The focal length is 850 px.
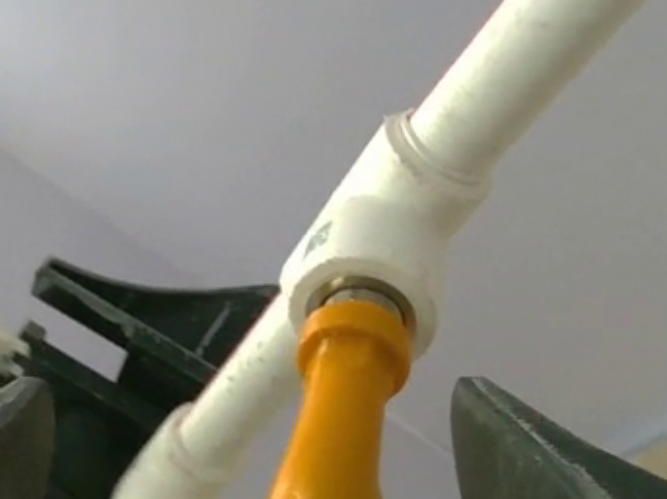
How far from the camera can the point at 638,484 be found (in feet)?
0.320

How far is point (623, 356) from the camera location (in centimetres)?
74.6

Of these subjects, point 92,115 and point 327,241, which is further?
point 92,115

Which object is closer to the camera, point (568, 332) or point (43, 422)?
point (43, 422)

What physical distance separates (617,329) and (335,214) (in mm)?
567

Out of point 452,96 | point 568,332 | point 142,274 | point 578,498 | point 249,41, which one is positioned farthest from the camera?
point 142,274

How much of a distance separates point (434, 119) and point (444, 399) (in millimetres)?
688

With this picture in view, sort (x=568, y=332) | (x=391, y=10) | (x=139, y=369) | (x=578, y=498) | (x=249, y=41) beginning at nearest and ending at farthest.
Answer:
(x=578, y=498), (x=139, y=369), (x=391, y=10), (x=249, y=41), (x=568, y=332)

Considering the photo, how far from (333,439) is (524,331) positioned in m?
0.628

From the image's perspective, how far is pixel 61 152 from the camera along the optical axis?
832 millimetres

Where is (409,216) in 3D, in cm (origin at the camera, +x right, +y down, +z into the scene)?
(1.9, -0.8, 21.8)

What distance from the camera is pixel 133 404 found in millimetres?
344

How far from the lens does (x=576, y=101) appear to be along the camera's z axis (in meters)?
0.617

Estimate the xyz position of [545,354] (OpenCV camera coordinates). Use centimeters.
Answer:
(19.0, 9.6, 78.2)

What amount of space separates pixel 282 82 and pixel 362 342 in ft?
1.698

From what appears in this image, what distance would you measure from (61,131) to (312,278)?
2.187 ft

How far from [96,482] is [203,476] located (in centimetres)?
5.8

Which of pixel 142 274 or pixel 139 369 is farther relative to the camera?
pixel 142 274

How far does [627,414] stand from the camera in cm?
78.8

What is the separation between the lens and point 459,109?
211 millimetres

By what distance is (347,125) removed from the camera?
0.690m

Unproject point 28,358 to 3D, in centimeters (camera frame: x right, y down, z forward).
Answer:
(-12.9, 4.6, 34.4)

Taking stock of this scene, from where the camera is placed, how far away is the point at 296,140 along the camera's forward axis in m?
0.718
